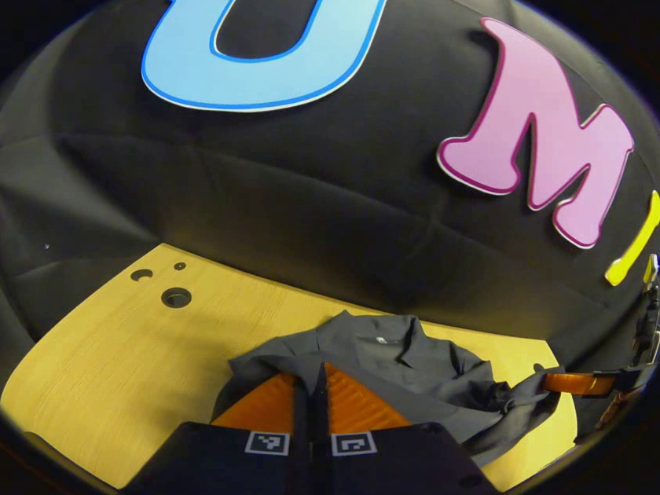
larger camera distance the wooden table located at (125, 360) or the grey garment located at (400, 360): the grey garment
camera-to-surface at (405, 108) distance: 21.6 cm
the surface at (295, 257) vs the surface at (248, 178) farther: the surface at (295, 257)
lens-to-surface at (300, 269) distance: 41.1 cm
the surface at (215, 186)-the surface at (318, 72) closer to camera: the surface at (318, 72)
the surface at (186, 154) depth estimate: 27.6 cm
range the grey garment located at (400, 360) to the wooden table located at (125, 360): 42.5 cm
